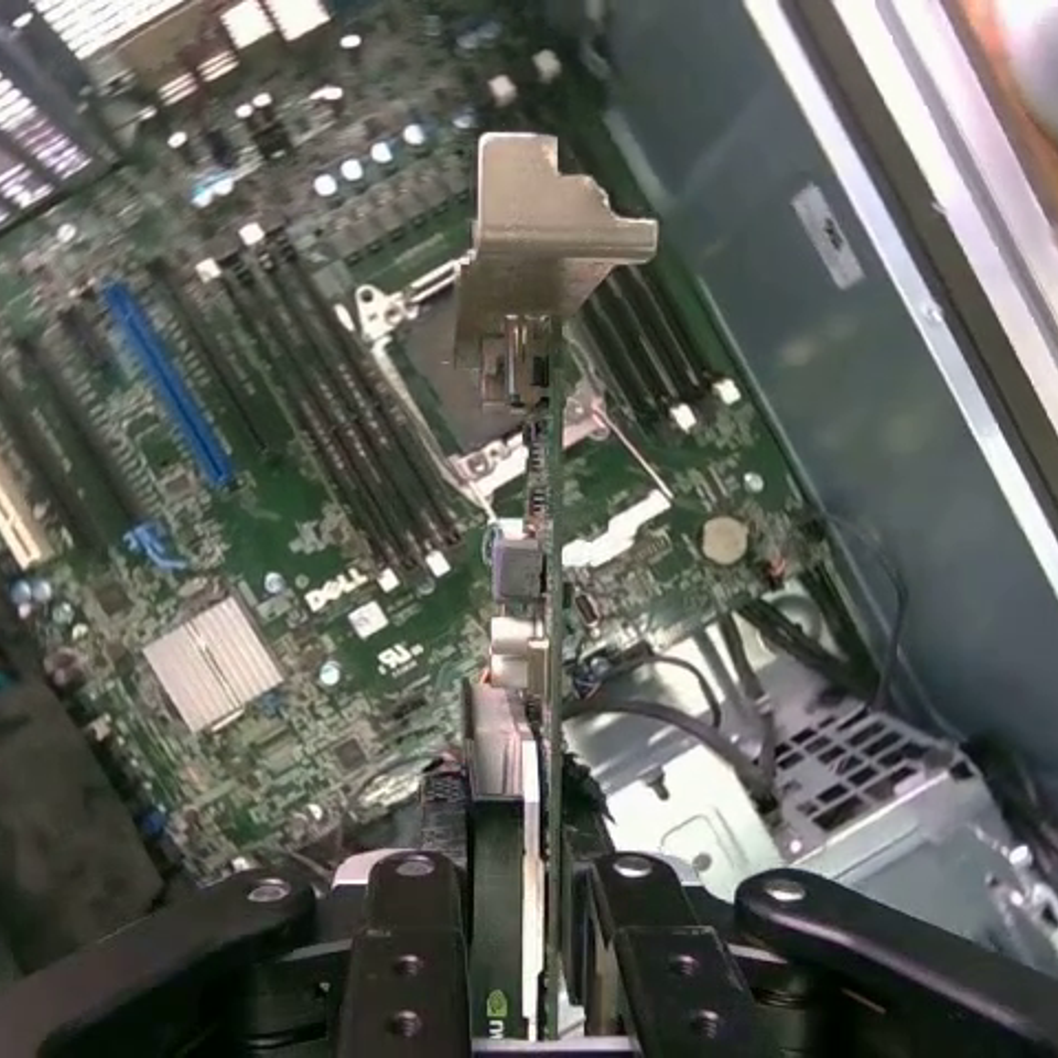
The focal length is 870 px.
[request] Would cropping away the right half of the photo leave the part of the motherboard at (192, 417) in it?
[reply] yes
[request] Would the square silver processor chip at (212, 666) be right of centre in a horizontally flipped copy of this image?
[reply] yes
